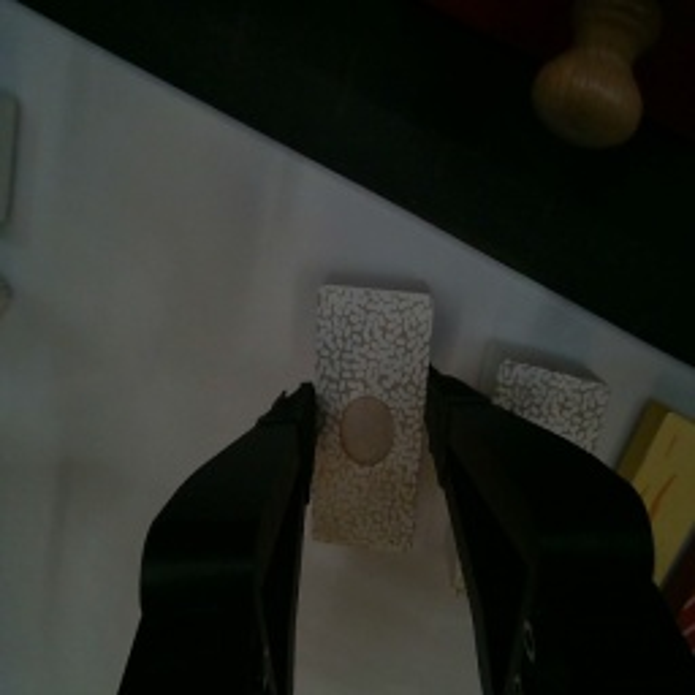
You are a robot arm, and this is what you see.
Input: In this image, which is closer: the spot at pixel x=639, y=422 or the spot at pixel x=454, y=422?
A. the spot at pixel x=639, y=422 B. the spot at pixel x=454, y=422
Output: B
Input: how about the spot at pixel x=585, y=337, is it farther than 10 centimeters from the camera
A. Yes B. No
Output: A
Input: How far into the scene is the spot at pixel x=213, y=33, counting from the camera?
A. 16.0 centimeters B. 10.4 centimeters
Output: A
Input: depth from camera for the spot at pixel x=131, y=270
A. 30.6 centimeters B. 54.2 centimeters C. 17.3 centimeters
Output: C
Input: Depth reading at the spot at pixel x=424, y=500?
A. 17.2 centimeters B. 37.0 centimeters C. 79.6 centimeters D. 8.0 centimeters
Output: A
Input: What is the depth value of the spot at pixel x=120, y=476?
A. 31.6 centimeters B. 19.1 centimeters
Output: B
Input: What's the as-the-crow-flies distance from the spot at pixel x=213, y=33 to the spot at pixel x=131, y=270?
A. 31.6 centimeters B. 15.6 centimeters C. 7.6 centimeters
Output: C
